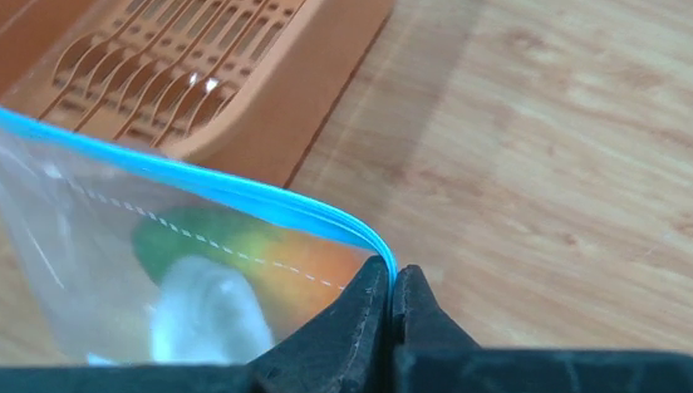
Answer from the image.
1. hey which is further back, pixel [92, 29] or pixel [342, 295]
pixel [92, 29]
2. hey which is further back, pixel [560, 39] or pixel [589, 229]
pixel [560, 39]
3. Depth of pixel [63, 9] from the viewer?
48.8cm
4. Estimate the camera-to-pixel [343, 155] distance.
45.8cm
